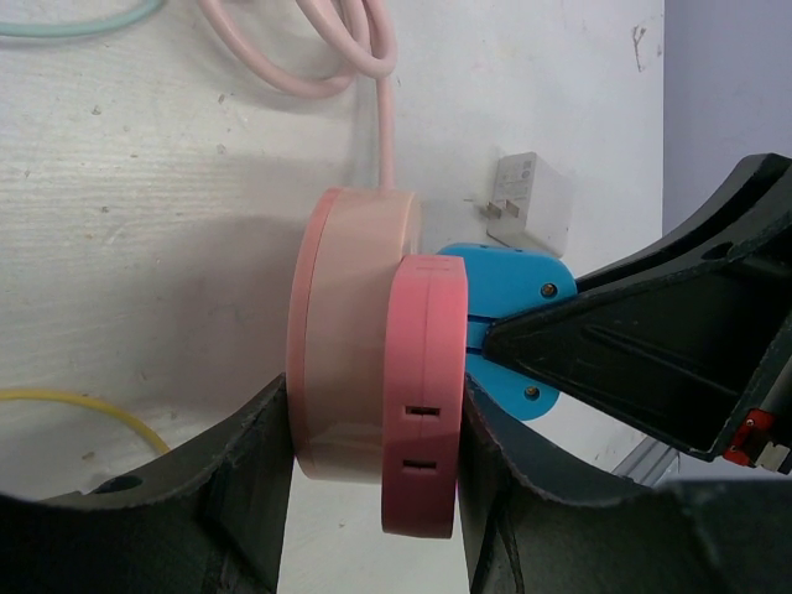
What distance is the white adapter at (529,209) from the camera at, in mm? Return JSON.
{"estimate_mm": 298}
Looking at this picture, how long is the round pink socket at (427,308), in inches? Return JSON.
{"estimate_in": 2.8}
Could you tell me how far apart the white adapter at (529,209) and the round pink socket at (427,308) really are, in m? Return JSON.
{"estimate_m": 0.206}
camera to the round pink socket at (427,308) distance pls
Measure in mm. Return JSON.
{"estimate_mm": 114}
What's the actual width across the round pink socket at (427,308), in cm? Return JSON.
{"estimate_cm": 1.8}
